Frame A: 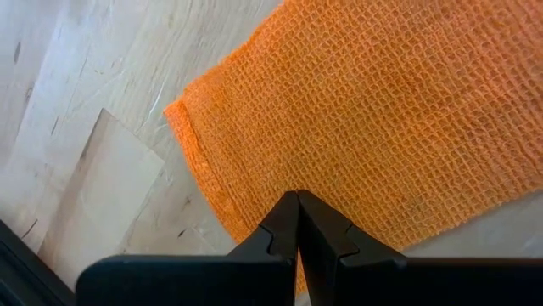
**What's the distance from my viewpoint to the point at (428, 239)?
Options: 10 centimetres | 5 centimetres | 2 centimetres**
10 centimetres

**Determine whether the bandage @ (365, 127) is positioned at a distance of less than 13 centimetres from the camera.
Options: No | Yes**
Yes

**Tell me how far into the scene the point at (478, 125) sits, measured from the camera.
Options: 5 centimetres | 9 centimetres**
9 centimetres

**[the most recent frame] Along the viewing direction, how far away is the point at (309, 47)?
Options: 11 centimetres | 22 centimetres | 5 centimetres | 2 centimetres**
11 centimetres

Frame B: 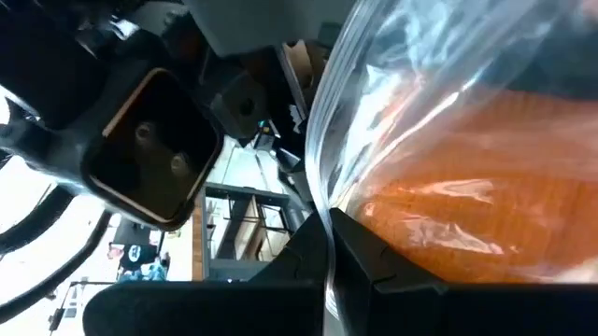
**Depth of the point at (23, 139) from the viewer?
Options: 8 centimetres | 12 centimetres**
8 centimetres

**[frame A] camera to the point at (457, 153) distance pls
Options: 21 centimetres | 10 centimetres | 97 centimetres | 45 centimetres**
10 centimetres

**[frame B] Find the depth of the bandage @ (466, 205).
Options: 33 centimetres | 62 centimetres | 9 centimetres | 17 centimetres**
9 centimetres

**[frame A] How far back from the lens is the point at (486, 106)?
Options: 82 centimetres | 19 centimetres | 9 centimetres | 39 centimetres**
9 centimetres

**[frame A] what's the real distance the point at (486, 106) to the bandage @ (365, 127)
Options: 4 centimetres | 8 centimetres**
4 centimetres

